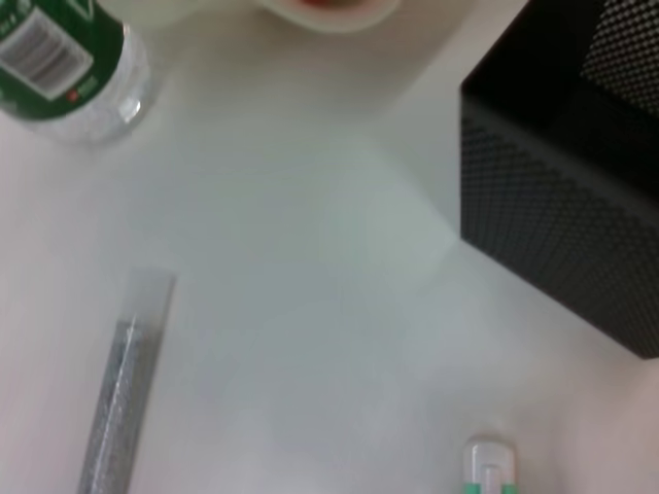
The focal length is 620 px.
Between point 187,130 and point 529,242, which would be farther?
point 187,130

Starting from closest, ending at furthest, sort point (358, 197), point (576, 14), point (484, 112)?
1. point (484, 112)
2. point (576, 14)
3. point (358, 197)

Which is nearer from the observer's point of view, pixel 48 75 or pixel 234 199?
pixel 48 75

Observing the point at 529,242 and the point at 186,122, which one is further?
the point at 186,122

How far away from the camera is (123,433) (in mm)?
218

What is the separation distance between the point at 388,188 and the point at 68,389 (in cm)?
13.9

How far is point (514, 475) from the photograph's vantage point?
196 millimetres

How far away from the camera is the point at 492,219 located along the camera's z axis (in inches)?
6.67

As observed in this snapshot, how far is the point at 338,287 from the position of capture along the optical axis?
222 millimetres

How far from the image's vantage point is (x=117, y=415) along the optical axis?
21.7 cm

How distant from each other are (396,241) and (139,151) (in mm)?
111

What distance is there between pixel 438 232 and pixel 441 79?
59 millimetres

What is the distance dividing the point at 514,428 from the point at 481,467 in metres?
0.02

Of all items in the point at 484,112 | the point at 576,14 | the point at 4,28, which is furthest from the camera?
the point at 4,28

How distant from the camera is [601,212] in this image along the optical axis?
119 millimetres

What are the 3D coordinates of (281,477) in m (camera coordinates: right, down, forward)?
(-0.018, 0.077, 0.210)

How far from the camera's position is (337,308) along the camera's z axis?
8.66 inches

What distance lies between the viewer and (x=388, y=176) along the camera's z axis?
0.748ft

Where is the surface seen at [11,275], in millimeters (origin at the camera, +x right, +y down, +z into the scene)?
(-128, 11, 249)

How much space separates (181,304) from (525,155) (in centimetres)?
15.1

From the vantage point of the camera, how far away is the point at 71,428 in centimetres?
22.9

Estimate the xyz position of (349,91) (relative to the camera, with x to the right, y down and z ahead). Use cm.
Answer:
(0.5, -6.0, 24.0)

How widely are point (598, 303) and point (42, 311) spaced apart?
0.649ft
